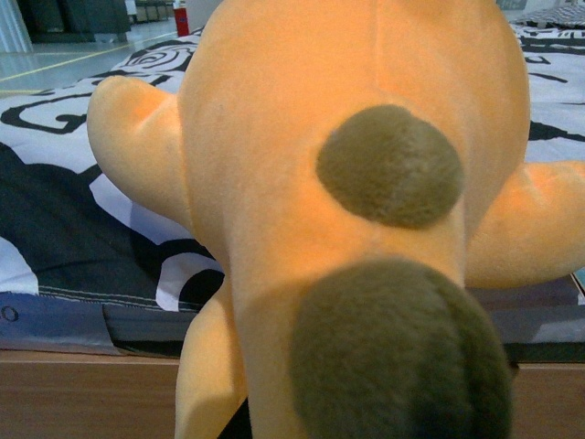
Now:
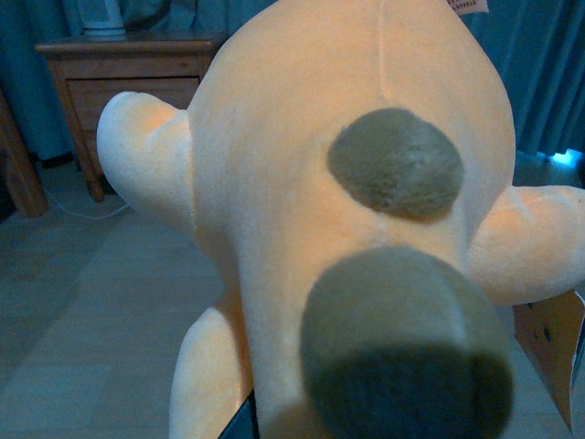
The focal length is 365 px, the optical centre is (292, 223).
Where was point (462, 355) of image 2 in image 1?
on the gripper
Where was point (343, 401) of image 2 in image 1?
on the gripper
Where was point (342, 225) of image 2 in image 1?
moved
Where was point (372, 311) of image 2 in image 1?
moved
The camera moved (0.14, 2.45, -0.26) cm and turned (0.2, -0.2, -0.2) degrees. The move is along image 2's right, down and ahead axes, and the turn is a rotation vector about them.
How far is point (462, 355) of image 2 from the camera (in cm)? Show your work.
Match in image 1: it moves with the camera, so can't triangulate
Depth ≈ 4.9 cm
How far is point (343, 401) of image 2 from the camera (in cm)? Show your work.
Match in image 1: it moves with the camera, so can't triangulate
Depth ≈ 5.2 cm
